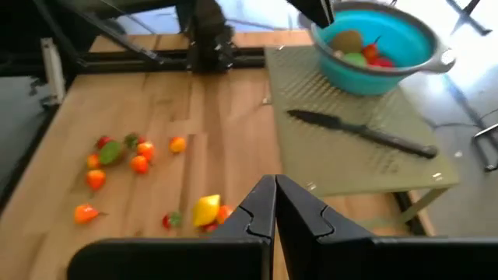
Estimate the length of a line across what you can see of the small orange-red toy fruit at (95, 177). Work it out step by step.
True span: about 3.8 cm
Edge pixels: (95, 169), (95, 190)
Span in the image = 190 - 169 = 21 px
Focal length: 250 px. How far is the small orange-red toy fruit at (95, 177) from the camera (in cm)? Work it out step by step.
Distance = focal length * true span / span in the image = 250 * 3.8 / 21 = 45.2 cm
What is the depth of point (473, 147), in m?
1.583
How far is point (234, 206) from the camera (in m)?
0.462
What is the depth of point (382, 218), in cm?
45.2
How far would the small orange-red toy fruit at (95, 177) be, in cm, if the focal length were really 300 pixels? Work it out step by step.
Distance = focal length * true span / span in the image = 300 * 3.8 / 21 = 54.3 cm
